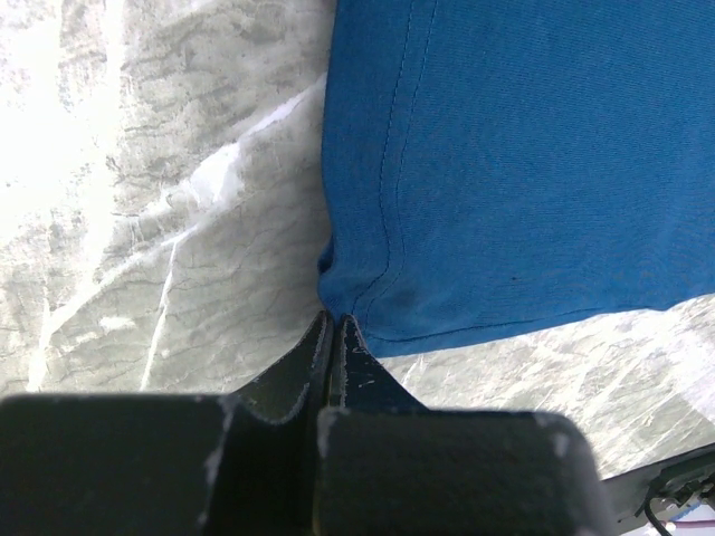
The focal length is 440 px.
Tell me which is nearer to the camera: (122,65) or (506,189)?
(122,65)

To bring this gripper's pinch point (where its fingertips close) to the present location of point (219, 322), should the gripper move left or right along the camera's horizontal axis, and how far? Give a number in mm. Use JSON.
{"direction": "left", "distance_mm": 38}

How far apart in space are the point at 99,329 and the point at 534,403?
0.216 m

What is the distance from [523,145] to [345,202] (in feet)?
0.203

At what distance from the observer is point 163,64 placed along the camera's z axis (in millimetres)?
98

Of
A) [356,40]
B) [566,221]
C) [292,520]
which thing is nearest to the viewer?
[292,520]

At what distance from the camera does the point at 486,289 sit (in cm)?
16.9

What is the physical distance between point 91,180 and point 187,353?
63 millimetres

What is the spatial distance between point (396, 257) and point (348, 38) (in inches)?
2.67

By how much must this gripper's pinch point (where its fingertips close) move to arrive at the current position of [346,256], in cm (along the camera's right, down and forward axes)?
(0.3, -2.2, -1.0)

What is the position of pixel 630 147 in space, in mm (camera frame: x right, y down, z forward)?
(101, -45, 159)

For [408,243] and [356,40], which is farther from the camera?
[408,243]

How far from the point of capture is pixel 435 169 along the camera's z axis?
13.6 cm

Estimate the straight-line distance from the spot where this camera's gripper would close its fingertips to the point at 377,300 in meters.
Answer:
0.016

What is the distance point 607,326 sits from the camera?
0.732 feet

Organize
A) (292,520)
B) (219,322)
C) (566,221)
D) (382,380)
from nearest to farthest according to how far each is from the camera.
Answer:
(292,520), (382,380), (219,322), (566,221)

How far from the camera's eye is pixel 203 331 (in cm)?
14.2

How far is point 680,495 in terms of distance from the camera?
42.3cm

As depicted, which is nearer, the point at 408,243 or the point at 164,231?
the point at 164,231

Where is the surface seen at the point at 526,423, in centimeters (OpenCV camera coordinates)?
(1.3, 1.2, 3.3)

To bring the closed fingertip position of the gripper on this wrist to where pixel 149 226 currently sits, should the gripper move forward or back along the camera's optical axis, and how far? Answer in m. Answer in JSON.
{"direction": "back", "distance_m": 0.032}

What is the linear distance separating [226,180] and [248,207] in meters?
0.010

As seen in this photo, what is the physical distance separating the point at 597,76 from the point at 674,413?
0.296m

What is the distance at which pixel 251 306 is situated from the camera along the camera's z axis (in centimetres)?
14.3

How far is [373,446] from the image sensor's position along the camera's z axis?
3.2cm

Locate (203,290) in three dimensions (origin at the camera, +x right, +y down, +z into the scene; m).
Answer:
(-0.047, 0.006, 0.134)

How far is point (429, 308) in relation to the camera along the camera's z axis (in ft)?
0.537
